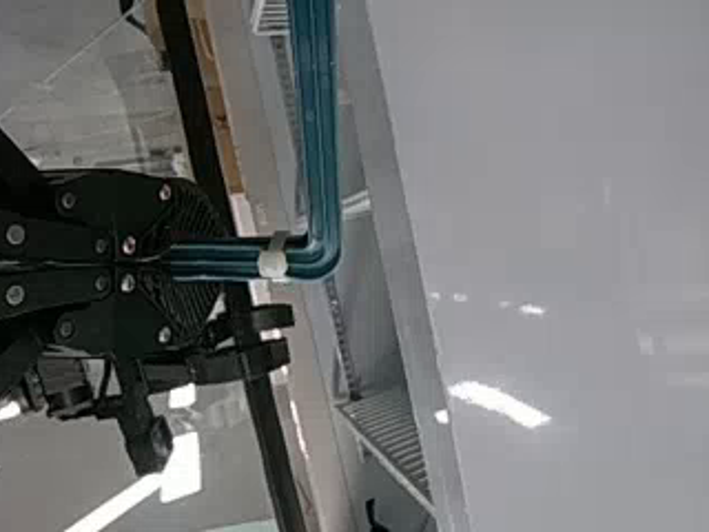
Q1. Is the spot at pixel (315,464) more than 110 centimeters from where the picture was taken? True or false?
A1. false

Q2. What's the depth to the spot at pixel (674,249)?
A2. 27.9 centimeters

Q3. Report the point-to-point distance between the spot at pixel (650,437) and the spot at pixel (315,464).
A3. 55.6 centimeters

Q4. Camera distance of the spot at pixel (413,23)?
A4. 22.7 centimeters

